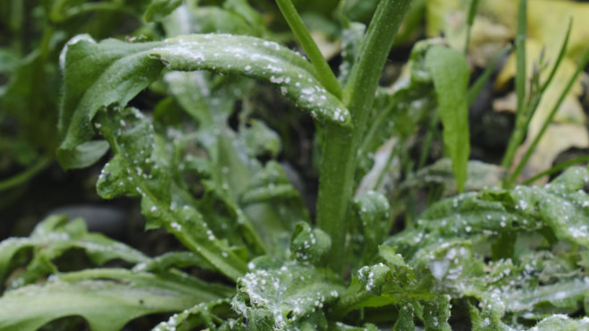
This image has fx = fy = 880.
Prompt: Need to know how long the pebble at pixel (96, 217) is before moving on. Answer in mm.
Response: Around 19 millimeters.

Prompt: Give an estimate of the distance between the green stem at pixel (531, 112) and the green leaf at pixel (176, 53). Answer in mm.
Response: Around 71 millimeters.

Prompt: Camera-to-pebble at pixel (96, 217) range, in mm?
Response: Around 221 millimeters.

